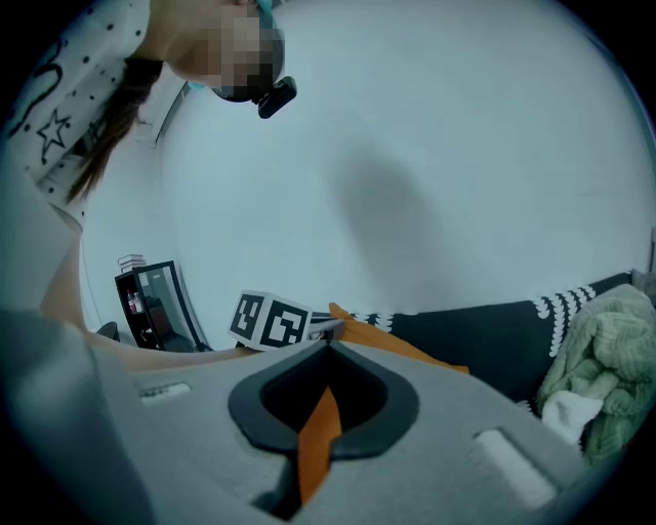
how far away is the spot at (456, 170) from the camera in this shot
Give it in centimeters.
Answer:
27.5
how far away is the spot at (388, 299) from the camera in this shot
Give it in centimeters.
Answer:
41.9
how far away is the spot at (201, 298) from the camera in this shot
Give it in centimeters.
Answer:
95.6
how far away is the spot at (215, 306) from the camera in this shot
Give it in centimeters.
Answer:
86.3
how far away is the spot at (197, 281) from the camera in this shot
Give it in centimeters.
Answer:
92.0
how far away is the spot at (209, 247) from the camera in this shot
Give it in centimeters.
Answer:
74.2
